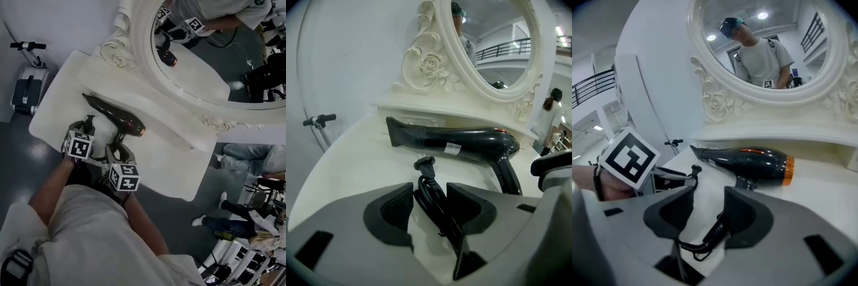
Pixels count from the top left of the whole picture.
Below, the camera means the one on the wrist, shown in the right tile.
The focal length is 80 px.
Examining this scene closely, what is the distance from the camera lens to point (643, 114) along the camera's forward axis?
2.158ft

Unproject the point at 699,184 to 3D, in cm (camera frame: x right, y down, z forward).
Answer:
(-4.6, 12.5, 23.9)

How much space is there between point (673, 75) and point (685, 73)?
123 millimetres

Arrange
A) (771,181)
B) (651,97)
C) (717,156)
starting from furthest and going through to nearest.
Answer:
(651,97) > (717,156) > (771,181)

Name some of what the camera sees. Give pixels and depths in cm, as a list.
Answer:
- black hair dryer (753,159): 15.9 cm
- plug (693,168): 22.8 cm

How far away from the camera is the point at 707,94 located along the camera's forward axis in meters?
0.35

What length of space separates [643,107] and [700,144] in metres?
0.80

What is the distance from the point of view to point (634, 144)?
0.301 ft

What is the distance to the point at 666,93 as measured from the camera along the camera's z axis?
55.0cm

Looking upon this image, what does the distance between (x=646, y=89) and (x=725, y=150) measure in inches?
39.47

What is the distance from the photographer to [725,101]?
0.32 m

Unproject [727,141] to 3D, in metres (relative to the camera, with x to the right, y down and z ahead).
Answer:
(0.039, -0.006, 0.272)

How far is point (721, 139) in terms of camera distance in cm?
27.1

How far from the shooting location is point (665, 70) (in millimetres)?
436

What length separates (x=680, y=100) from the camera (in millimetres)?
529

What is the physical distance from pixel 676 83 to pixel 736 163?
609 mm

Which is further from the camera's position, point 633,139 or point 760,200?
point 633,139

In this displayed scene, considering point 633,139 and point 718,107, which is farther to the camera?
point 718,107
